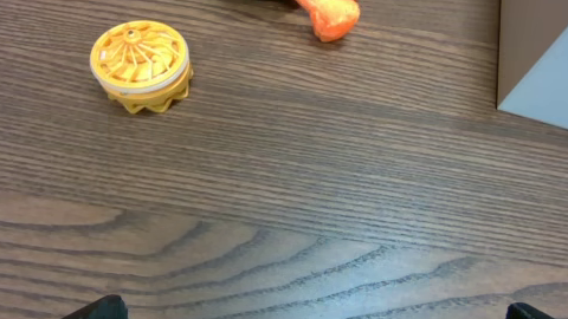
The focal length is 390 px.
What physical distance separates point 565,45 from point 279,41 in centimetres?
16.6

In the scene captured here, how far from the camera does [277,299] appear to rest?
18.0 cm

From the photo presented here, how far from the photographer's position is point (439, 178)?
8.47 inches

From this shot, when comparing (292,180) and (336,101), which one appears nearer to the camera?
(292,180)

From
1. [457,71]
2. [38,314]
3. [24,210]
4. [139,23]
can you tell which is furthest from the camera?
[457,71]

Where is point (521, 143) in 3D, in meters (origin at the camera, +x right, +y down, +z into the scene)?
(0.149, -0.010, 0.229)

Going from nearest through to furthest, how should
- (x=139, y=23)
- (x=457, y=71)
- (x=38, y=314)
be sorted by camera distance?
(x=38, y=314), (x=139, y=23), (x=457, y=71)

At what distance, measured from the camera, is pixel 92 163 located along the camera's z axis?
8.33 inches

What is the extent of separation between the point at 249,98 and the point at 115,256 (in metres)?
0.114

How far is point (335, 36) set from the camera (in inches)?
9.78

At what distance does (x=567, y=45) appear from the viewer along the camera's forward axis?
0.189 m

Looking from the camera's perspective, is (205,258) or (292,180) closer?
(205,258)

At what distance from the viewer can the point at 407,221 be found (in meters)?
0.202

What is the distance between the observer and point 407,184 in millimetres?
213

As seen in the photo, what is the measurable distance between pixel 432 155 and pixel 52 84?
226mm

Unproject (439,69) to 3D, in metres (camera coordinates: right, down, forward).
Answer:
(0.106, -0.062, 0.257)

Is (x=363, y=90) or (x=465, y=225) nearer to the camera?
(x=465, y=225)

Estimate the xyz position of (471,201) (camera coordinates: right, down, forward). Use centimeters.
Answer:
(10.7, 2.4, 20.9)

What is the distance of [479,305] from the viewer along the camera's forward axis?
181 mm

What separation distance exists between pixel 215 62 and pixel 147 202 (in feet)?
0.329

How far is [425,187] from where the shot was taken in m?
0.212

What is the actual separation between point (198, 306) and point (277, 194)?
68 millimetres

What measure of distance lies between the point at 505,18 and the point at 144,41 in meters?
0.246
